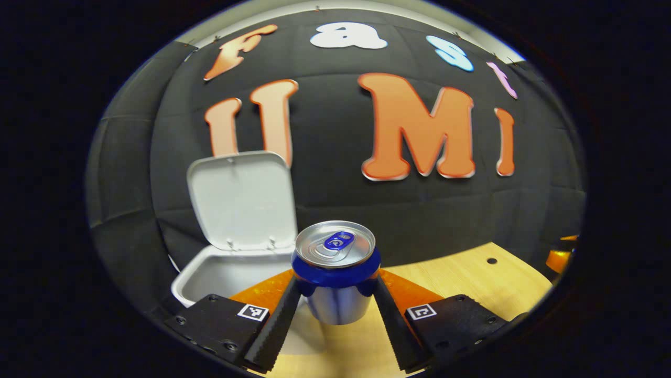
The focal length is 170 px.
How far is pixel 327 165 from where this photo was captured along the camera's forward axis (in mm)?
385

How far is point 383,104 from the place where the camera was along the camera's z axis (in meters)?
0.34

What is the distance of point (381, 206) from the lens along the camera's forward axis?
420 millimetres

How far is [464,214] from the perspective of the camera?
434 mm

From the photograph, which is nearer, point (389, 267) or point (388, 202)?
point (388, 202)

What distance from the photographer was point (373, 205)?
41.8 cm

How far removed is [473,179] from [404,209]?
0.27 metres

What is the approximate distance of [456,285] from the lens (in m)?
0.37

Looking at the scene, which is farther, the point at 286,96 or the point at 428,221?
the point at 428,221

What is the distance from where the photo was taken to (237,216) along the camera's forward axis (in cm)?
30.7

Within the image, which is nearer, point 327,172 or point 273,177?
point 273,177

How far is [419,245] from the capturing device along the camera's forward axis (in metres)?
0.47

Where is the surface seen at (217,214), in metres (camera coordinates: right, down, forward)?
(-0.253, 0.057, 0.296)

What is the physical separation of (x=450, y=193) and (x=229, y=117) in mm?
708

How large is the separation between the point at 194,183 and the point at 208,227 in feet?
0.38

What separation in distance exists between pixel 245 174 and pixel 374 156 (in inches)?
11.15

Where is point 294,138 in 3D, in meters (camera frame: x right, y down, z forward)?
(-0.095, -0.140, 0.370)
